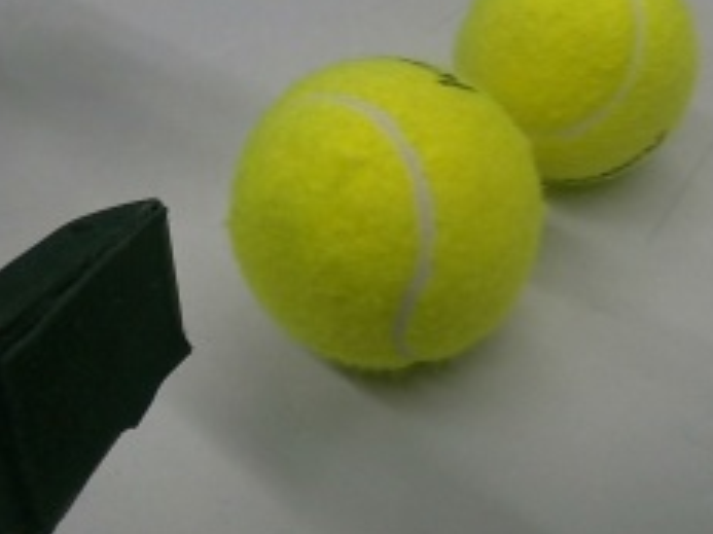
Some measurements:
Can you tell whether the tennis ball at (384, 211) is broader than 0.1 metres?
No.
